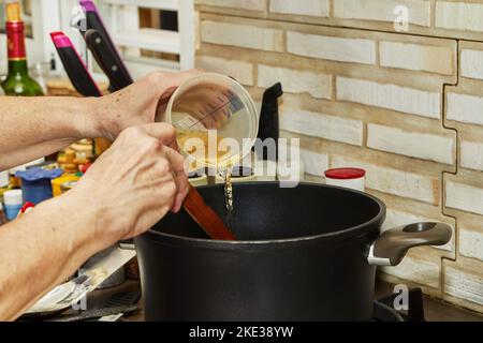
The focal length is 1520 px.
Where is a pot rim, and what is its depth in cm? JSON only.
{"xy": [277, 241], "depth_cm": 148.9}
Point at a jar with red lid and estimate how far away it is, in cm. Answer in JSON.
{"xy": [347, 178], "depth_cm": 185.5}
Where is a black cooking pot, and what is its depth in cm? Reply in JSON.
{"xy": [275, 257], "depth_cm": 149.9}
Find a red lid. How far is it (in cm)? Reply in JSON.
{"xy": [345, 174], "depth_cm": 186.7}
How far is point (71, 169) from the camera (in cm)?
221.4
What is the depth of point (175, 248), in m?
1.522
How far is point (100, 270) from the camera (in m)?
1.931
